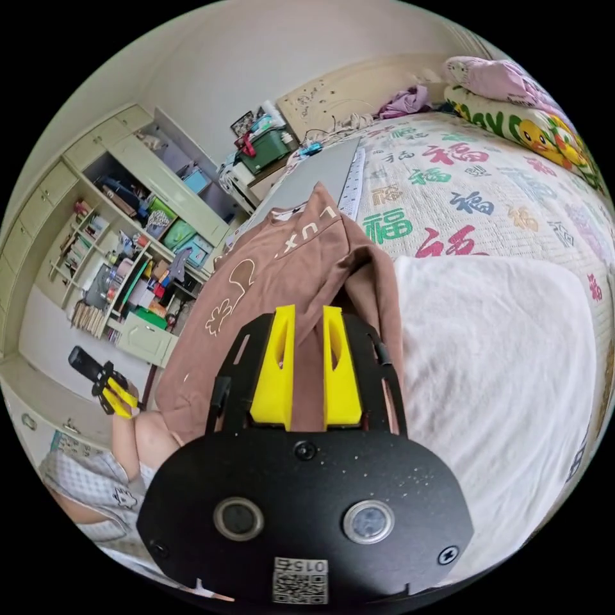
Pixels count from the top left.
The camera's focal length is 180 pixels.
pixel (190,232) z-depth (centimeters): 175.5
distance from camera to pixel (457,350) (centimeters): 10.5
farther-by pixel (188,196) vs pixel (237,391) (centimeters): 155.0
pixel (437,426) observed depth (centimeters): 9.3
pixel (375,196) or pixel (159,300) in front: pixel (375,196)
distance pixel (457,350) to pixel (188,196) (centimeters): 258.0
